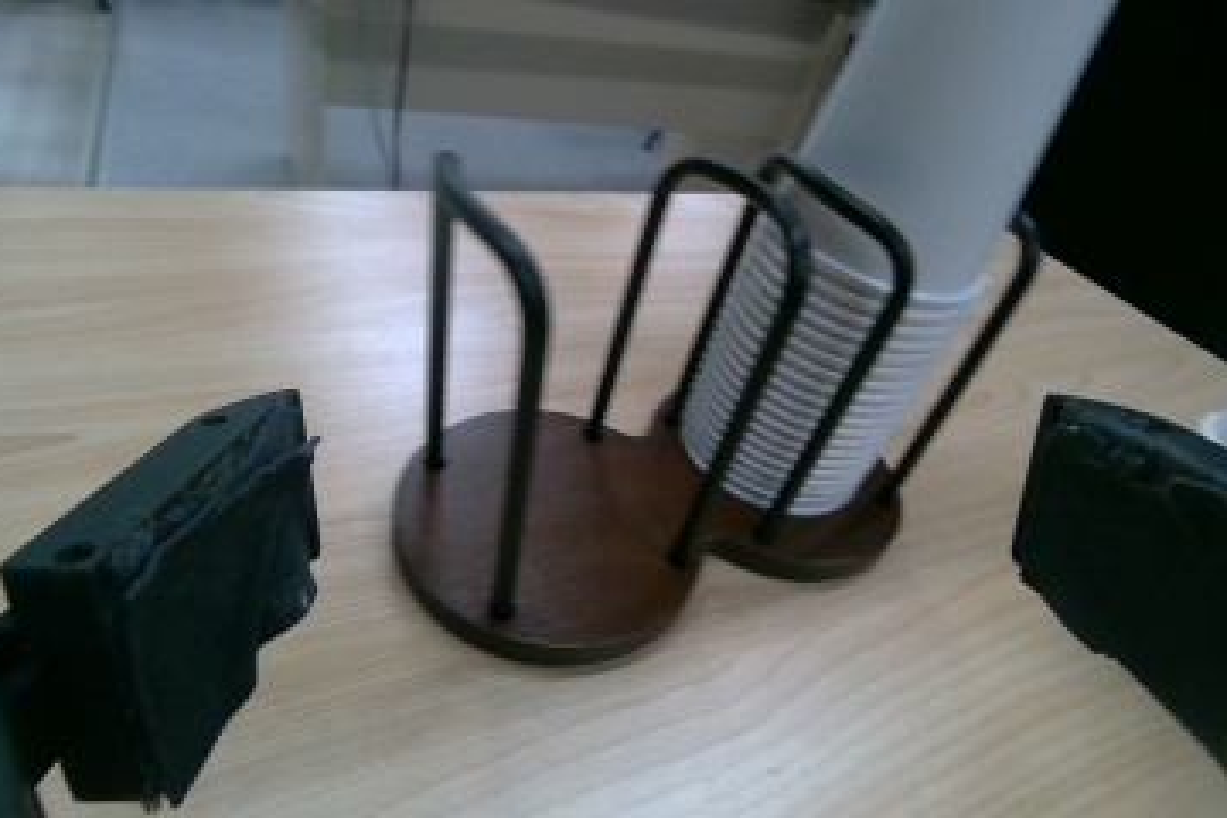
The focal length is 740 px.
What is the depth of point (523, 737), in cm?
20.5
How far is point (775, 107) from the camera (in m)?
1.82
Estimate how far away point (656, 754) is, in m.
0.21
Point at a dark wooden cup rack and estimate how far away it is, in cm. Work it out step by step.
Pixel: (560, 519)
Edge pixels: (689, 592), (742, 173)
Size in the image = sqrt((742 - 689)^2 + (592 - 173)^2) = 422 px
Real size ≈ 13.2 cm
Depth = focal length * real size / size in the image = 740 * 13.2 / 422 = 23.1 cm
